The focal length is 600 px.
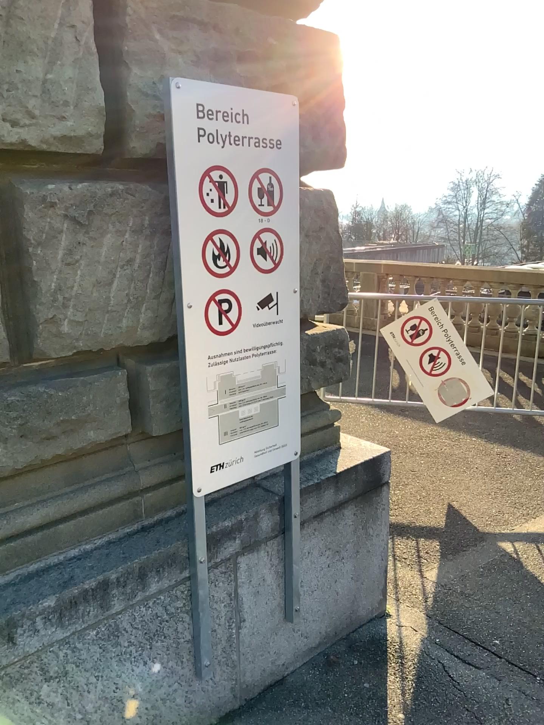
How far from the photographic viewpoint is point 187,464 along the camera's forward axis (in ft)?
5.54

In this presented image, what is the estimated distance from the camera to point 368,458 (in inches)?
91.7

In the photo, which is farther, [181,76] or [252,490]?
[252,490]

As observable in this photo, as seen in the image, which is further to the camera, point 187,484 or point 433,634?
point 433,634

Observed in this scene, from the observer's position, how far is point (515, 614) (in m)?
2.54

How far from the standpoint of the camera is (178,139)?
1478 millimetres

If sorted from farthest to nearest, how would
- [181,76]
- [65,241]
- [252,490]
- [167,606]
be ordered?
[252,490] > [167,606] > [181,76] > [65,241]

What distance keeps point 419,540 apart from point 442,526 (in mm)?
211

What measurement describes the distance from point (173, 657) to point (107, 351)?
3.08 feet

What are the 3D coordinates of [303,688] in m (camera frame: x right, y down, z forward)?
(0.11, 1.16, 2.10)

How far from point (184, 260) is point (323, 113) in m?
0.88

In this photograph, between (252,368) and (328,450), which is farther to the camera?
(328,450)

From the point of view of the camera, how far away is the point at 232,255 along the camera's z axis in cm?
165

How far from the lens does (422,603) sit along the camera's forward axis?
259 centimetres

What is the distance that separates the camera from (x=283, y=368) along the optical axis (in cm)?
188

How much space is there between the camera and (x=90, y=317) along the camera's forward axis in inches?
62.5

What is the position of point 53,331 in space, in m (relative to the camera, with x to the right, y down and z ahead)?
(-0.56, -0.06, 1.55)

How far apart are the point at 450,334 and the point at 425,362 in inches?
10.7

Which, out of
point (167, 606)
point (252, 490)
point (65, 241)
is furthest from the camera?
point (252, 490)

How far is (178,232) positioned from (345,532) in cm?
132

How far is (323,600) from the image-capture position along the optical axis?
2240mm

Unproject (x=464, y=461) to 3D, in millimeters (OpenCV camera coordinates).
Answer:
(1386, 766, 4305)

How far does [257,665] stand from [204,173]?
1.61m
